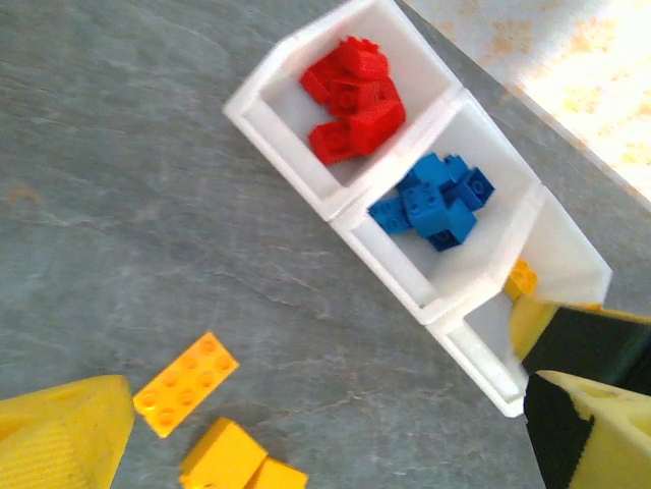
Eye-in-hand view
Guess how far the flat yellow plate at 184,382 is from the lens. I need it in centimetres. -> 25.9 cm
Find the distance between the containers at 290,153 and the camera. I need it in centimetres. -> 31.0 cm
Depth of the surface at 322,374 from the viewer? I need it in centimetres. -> 31.6 cm
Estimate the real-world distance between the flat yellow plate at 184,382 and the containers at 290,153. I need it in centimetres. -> 18.0 cm
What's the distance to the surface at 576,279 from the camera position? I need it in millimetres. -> 412 mm
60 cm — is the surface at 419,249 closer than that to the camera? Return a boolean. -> True
